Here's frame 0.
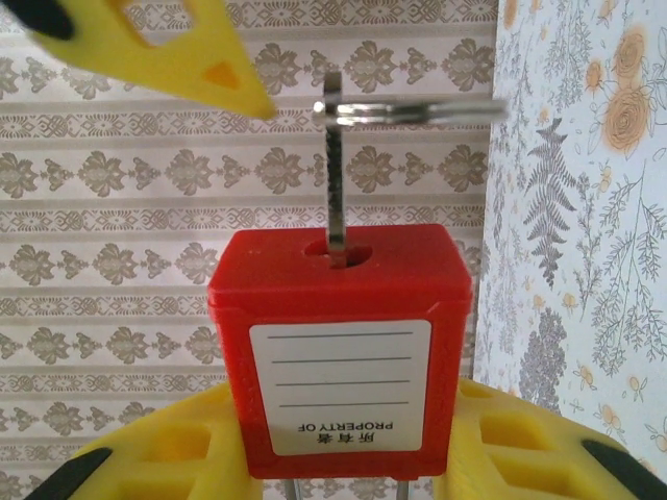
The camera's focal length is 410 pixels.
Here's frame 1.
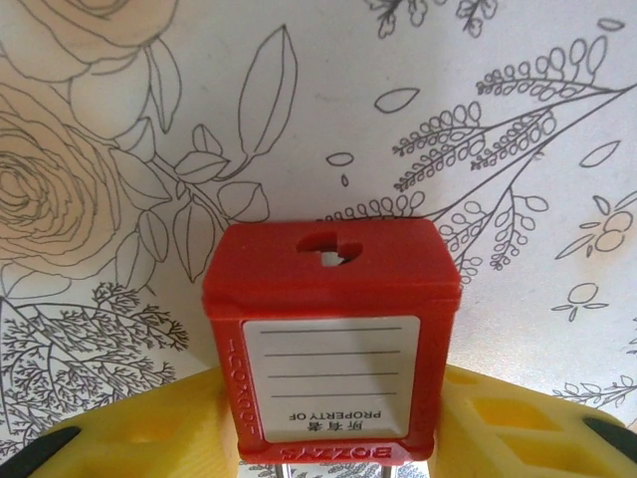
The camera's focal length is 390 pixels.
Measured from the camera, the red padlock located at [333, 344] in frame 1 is 62 millimetres away.
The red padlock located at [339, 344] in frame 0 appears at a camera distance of 61 millimetres.
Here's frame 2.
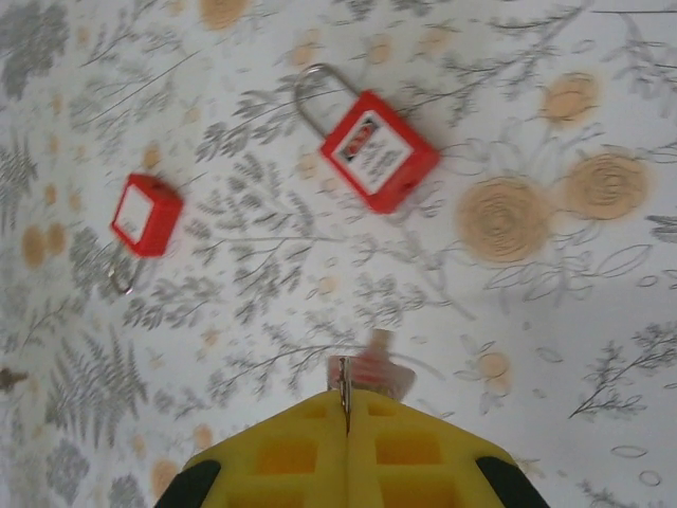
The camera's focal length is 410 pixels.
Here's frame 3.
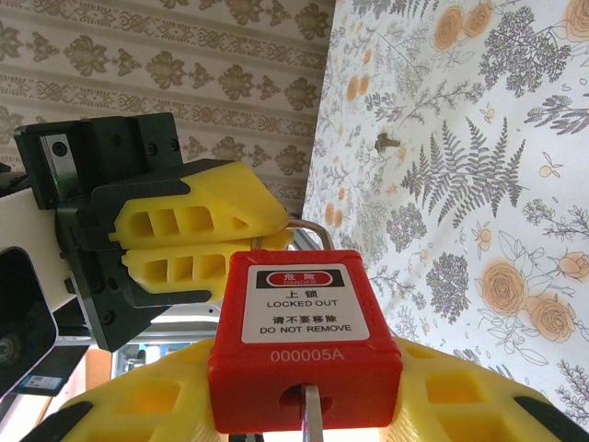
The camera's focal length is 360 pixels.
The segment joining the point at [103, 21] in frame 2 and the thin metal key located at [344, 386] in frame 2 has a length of 361 millimetres.
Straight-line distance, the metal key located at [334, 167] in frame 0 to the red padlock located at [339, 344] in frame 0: 27 millimetres.
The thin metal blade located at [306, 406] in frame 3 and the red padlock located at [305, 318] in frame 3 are 18 millimetres apart.
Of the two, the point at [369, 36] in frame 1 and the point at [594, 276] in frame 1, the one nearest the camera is the point at [369, 36] in frame 1.
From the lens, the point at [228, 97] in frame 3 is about 726 millimetres away.
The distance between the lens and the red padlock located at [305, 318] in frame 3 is 80 millimetres.
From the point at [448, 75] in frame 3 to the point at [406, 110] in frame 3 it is 70 millimetres.
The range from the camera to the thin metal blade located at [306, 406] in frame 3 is 69 millimetres.
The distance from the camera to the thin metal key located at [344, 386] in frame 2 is 89 millimetres.
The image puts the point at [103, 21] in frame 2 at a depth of 317 millimetres.
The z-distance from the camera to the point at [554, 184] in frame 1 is 69 millimetres.
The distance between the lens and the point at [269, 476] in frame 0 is 77 millimetres.
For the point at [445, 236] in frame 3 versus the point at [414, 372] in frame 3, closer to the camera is the point at [414, 372] in frame 3.
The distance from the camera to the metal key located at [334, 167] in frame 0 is 63 millimetres.
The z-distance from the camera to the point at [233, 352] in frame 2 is 263 millimetres.
